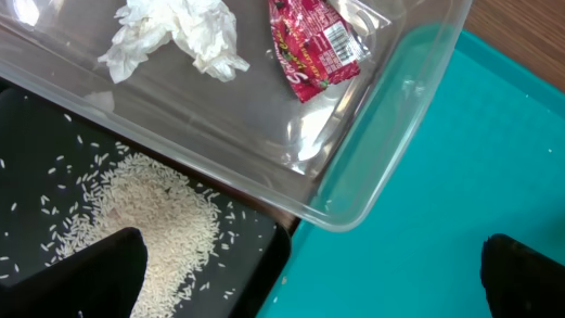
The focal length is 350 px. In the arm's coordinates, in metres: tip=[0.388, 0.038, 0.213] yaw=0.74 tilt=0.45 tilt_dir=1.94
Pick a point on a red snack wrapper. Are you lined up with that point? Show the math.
Red snack wrapper: pixel (320, 52)
Spot straight below the gripper: (271, 152)
Offset right in the picture ≈ 0.037 m
Offset up in the picture ≈ 0.084 m
Picture right, in the arm's axes = (cos(yaw), sin(yaw)) = (cos(0.74), sin(0.74)) = (0.738, 0.674)
Picture up, in the arm's axes = (-sin(yaw), cos(yaw)) = (-0.674, 0.738)
Move = offset right × picture right + offset up × picture up = 0.037 × (0.738, 0.674) + 0.084 × (-0.674, 0.738) = (-0.029, 0.087) m
Goal = tip + move = (0.388, 0.038) + (-0.029, 0.087) = (0.359, 0.125) m
Length of the move = √((-0.029)² + 0.087²) = 0.092 m
Lined up (within 0.02 m)? 0.092 ≥ 0.02, so no
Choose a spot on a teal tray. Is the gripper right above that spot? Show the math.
Teal tray: pixel (521, 169)
Spot straight below the gripper: (271, 152)
Offset right in the picture ≈ 0.248 m
Offset up in the picture ≈ -0.021 m
Picture right, in the arm's axes = (cos(yaw), sin(yaw)) = (cos(0.74), sin(0.74)) = (0.738, 0.674)
Picture up, in the arm's axes = (-sin(yaw), cos(yaw)) = (-0.674, 0.738)
Move = offset right × picture right + offset up × picture up = 0.248 × (0.738, 0.674) + (-0.021) × (-0.674, 0.738) = (0.197, 0.152) m
Goal = tip + move = (0.388, 0.038) + (0.197, 0.152) = (0.585, 0.190) m
Length of the move = √(0.197² + 0.152²) = 0.249 m
Lined up (within 0.02 m)? 0.249 ≥ 0.02, so no
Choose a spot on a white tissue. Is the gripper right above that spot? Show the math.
White tissue: pixel (168, 12)
Spot straight below the gripper: (271, 152)
Offset right in the picture ≈ -0.074 m
Offset up in the picture ≈ 0.104 m
Picture right, in the arm's axes = (cos(yaw), sin(yaw)) = (cos(0.74), sin(0.74)) = (0.738, 0.674)
Picture up, in the arm's axes = (-sin(yaw), cos(yaw)) = (-0.674, 0.738)
Move = offset right × picture right + offset up × picture up = -0.074 × (0.738, 0.674) + 0.104 × (-0.674, 0.738) = (-0.125, 0.027) m
Goal = tip + move = (0.388, 0.038) + (-0.125, 0.027) = (0.263, 0.065) m
Length of the move = √((-0.125)² + 0.027²) = 0.128 m
Lined up (within 0.02 m)? 0.128 ≥ 0.02, so no
